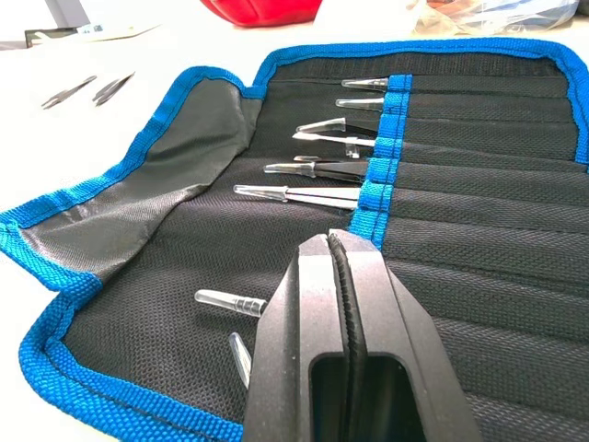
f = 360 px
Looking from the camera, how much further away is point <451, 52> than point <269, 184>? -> 1.5 inches
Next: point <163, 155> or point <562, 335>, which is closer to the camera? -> point <562, 335>
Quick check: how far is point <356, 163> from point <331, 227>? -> 1.6 inches
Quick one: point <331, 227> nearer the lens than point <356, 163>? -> yes
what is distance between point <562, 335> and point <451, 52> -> 6.5 inches
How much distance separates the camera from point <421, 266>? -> 4.4 inches
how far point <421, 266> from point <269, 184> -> 3.1 inches
